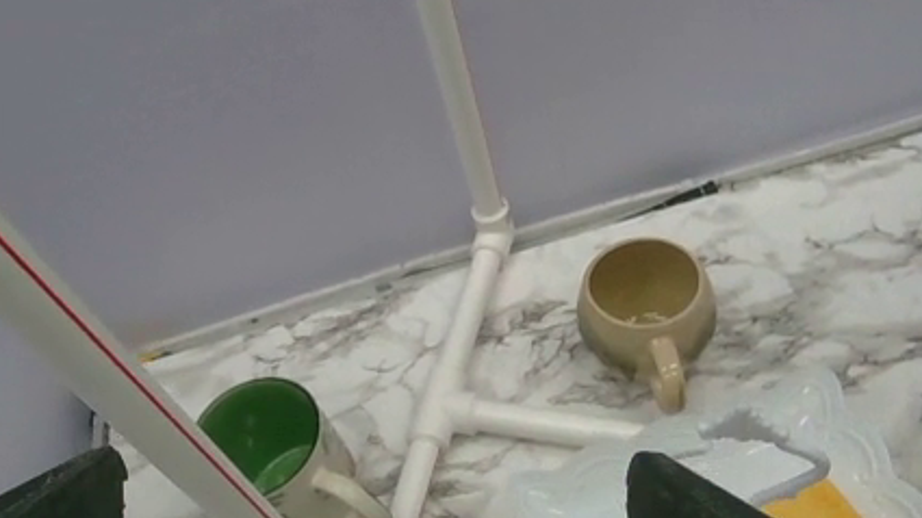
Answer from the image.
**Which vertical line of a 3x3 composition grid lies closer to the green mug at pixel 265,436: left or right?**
Left.

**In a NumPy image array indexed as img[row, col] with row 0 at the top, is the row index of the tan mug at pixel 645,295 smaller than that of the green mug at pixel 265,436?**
Yes.

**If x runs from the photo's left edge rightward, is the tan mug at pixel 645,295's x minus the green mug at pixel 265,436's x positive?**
Yes.

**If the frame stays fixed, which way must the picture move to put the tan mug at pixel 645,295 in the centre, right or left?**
Left.

